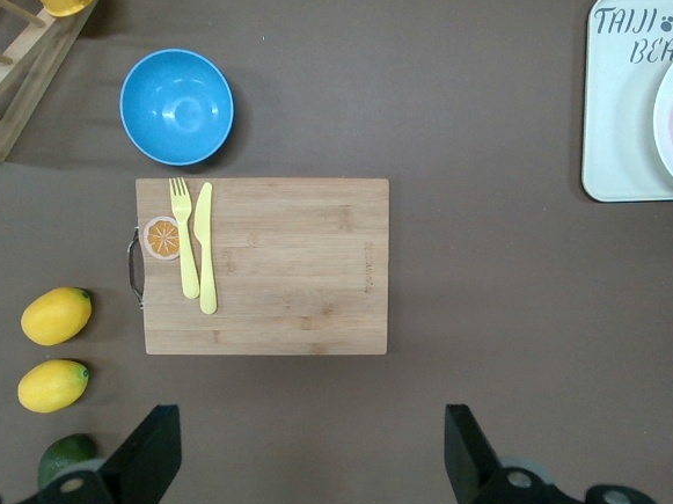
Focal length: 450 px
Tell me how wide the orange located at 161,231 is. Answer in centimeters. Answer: about 4.5cm
